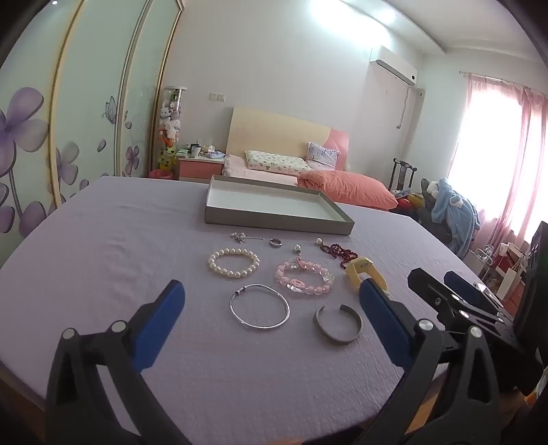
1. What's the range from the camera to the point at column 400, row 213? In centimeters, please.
approximately 220.7 cm
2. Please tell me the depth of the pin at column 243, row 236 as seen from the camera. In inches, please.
approximately 14.7 in
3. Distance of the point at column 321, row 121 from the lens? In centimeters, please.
approximately 234.5 cm
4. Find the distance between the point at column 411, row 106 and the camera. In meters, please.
approximately 2.426 m
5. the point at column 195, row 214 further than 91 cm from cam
no
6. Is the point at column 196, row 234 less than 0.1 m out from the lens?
no
